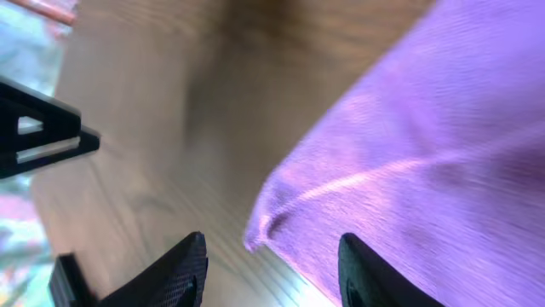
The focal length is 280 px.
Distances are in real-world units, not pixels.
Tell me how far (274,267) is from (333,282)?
0.159 ft

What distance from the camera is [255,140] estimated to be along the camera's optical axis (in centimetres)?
23.5

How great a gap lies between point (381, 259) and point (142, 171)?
33.5 centimetres

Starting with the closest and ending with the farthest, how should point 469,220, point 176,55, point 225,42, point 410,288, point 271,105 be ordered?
point 410,288, point 469,220, point 271,105, point 225,42, point 176,55

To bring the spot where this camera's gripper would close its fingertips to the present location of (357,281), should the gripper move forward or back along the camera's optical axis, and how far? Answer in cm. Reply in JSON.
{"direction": "back", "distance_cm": 1.9}

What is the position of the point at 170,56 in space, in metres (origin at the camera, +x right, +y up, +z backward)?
(-0.121, 0.117, -0.337)

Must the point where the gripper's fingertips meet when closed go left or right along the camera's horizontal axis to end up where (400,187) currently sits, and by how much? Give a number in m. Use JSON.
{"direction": "right", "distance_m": 0.076}

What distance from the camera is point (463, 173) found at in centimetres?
14.2

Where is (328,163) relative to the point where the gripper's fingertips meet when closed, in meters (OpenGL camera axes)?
(0.040, 0.027, -0.096)

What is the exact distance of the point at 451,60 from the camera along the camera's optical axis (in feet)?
0.497

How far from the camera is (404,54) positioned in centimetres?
16.7

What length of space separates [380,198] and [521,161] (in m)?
0.068

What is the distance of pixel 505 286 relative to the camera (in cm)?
12.7

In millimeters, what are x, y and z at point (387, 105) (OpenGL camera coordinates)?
(73, 29, -170)

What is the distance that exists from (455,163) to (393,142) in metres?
0.033

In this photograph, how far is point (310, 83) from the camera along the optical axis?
207 mm

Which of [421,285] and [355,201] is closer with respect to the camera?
[421,285]

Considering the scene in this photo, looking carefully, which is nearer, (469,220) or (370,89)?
(469,220)

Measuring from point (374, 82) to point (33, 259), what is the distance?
137.6cm

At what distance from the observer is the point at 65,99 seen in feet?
1.943

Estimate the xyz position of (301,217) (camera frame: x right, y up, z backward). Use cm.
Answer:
(2.2, -4.6, -19.9)

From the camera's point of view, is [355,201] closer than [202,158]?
Yes

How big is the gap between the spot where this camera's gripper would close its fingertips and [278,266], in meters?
0.122

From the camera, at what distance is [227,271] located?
0.237 metres

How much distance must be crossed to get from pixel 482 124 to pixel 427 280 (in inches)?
3.41

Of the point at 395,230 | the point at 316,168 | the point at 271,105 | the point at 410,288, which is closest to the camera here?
the point at 410,288

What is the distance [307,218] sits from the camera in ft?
0.640
